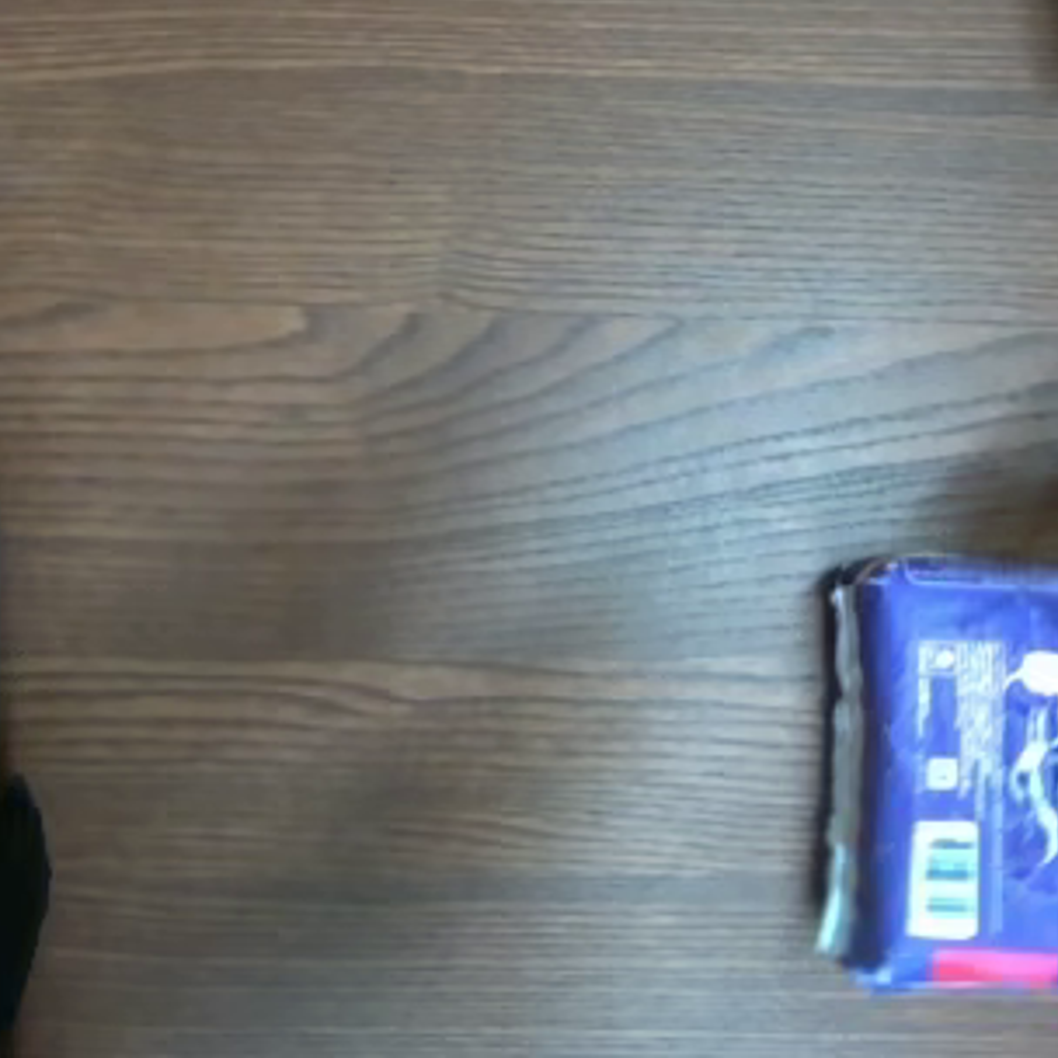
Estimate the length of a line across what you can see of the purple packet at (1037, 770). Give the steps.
Actual size ≈ 12.4 cm
Edge pixels: (1031, 988), (1044, 567)
Size in the image = √((1044 − 1031)² + (988 − 567)²) = 421 px
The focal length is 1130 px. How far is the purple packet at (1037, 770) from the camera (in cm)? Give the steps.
Depth = focal length × actual size / size in the image = 1130 × 12.4 / 421 = 33.3 cm
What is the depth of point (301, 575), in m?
0.39
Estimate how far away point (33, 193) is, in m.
0.40
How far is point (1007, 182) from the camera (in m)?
0.42
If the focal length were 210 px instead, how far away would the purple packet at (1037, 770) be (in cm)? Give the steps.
Depth = focal length × actual size / size in the image = 210 × 12.4 / 421 = 6.2 cm
